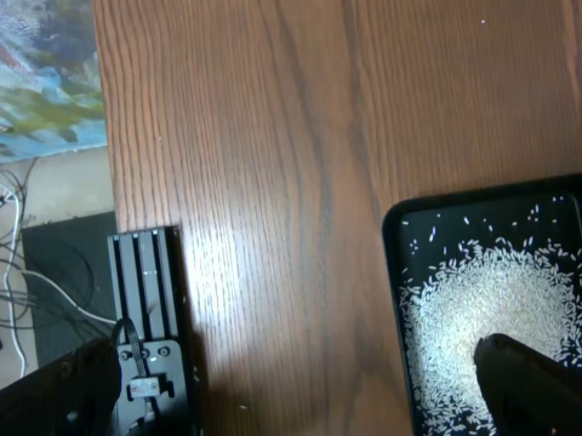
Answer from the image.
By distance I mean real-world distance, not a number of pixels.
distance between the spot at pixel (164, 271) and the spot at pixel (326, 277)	0.154 meters
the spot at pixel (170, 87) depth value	0.395 meters
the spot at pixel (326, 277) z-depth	0.369 meters
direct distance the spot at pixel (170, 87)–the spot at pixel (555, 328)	0.422 meters
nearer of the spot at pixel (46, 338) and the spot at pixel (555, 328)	The spot at pixel (555, 328)
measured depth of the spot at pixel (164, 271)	0.374 meters
